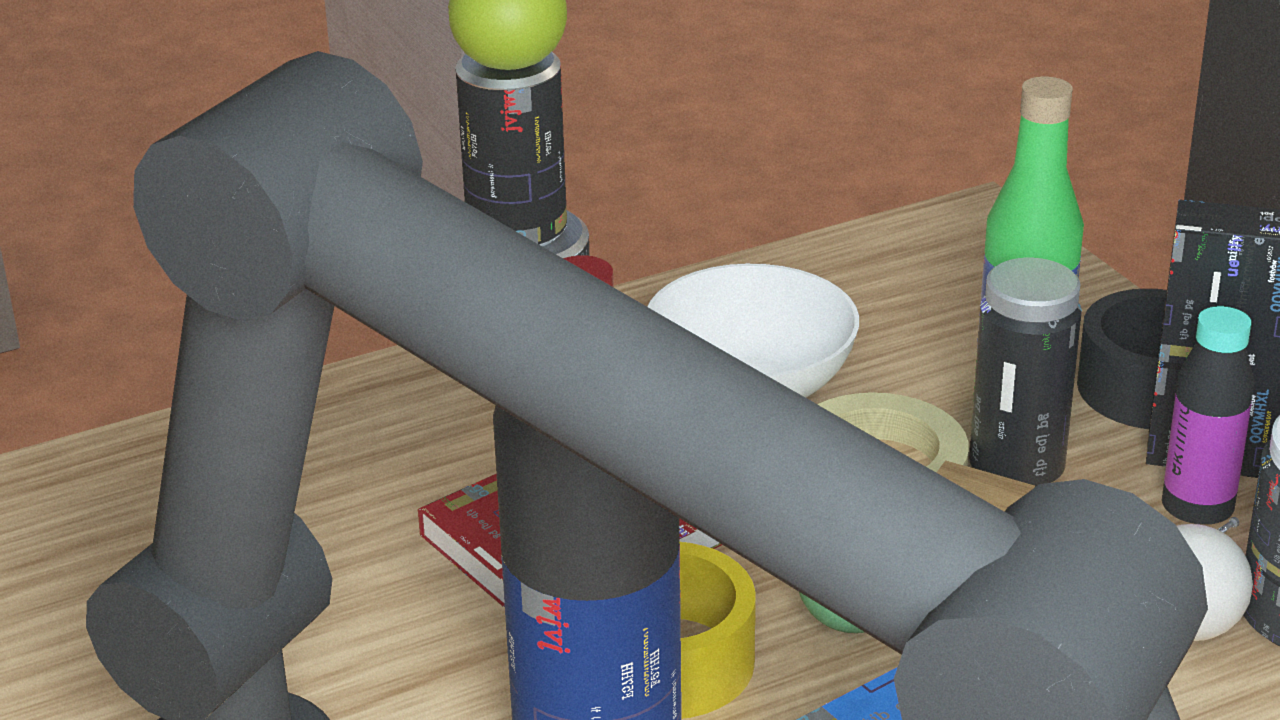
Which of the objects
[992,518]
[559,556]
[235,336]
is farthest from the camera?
[559,556]

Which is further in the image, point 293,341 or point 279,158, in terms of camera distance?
point 293,341

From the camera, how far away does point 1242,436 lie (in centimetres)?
134.1

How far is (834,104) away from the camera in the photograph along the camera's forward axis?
12.152 feet

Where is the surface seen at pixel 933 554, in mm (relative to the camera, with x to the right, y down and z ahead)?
(102, 68, 785)

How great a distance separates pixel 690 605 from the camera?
1.29 meters

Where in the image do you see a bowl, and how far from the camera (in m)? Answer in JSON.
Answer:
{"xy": [767, 319], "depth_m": 1.539}

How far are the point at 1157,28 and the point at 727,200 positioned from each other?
976 mm

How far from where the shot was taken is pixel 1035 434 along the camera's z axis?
137.0 cm

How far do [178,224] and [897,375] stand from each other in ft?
2.30

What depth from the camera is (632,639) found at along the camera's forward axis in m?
1.09

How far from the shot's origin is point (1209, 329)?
4.284ft

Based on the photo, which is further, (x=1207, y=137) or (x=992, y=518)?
(x=1207, y=137)

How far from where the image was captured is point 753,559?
828mm

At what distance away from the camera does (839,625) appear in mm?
1263

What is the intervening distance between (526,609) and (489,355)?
0.26 m

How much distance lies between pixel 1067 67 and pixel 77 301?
1.69m

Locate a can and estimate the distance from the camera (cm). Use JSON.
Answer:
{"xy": [514, 145], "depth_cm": 140.5}

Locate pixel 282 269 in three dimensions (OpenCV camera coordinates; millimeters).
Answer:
(-142, -36, 896)
